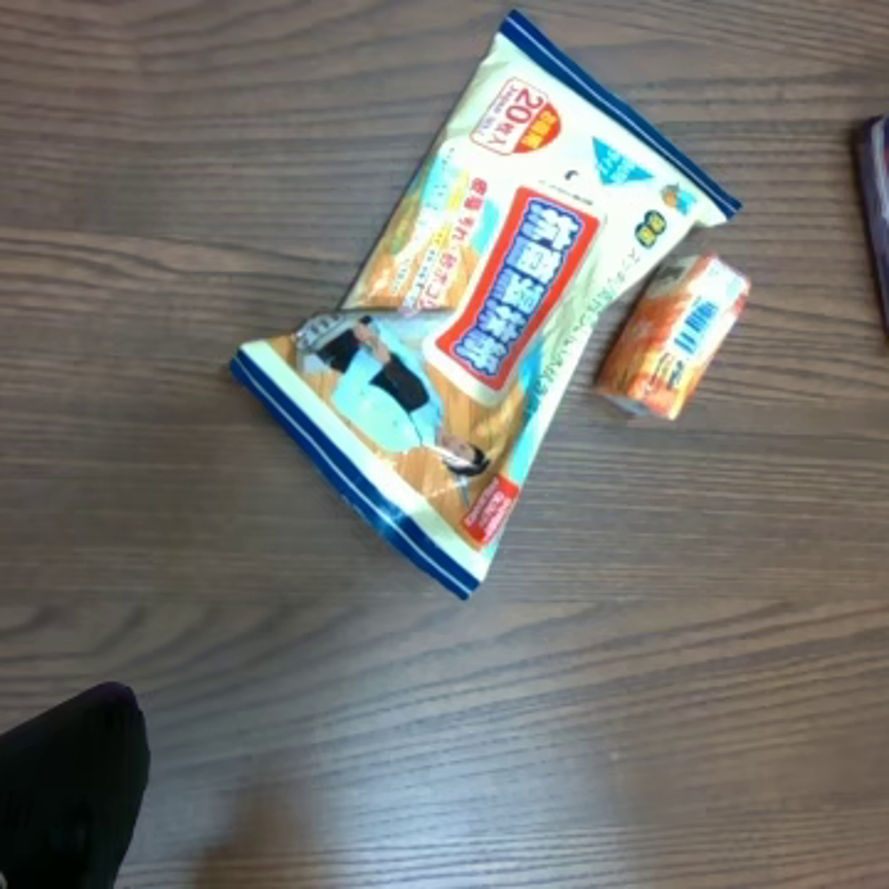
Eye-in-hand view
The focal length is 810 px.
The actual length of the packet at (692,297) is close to 7.9 centimeters.
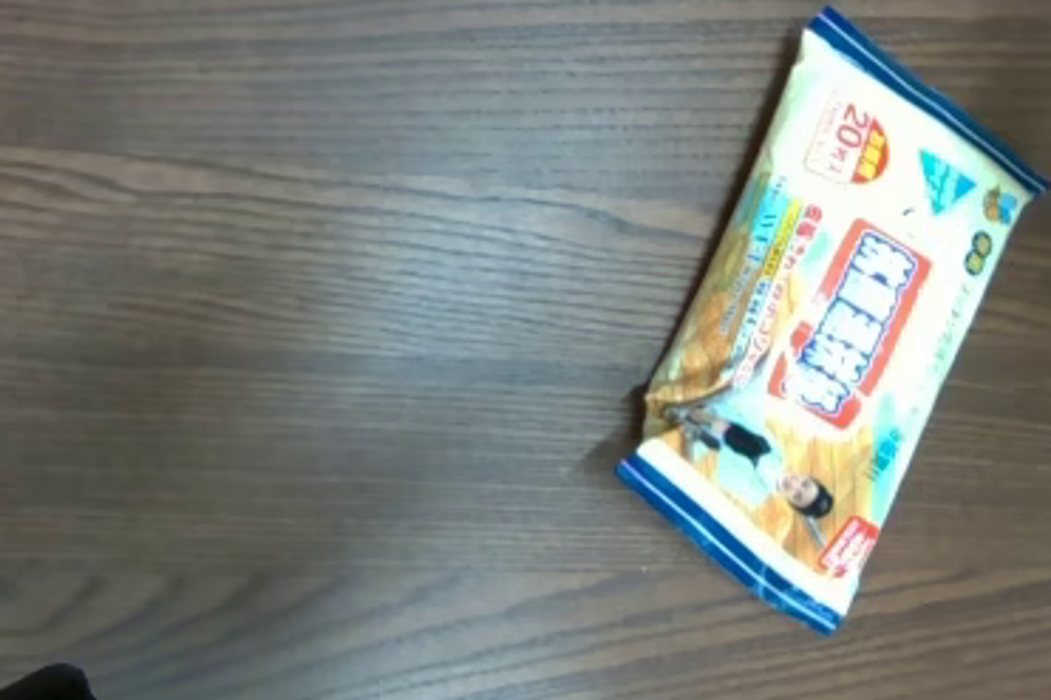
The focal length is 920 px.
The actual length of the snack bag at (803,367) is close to 23.4 centimeters.
